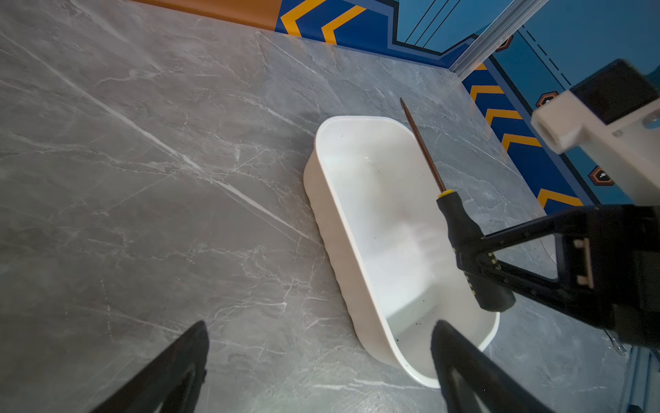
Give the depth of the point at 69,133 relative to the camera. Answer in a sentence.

The distance between the lens and the point at 69,133 is 19.3 cm.

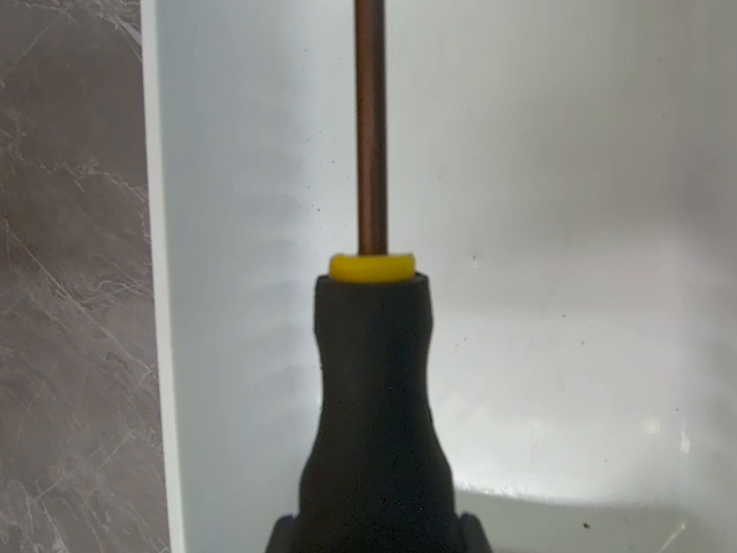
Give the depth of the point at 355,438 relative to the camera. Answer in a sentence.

The distance between the lens and the point at 355,438 is 8.1 cm.

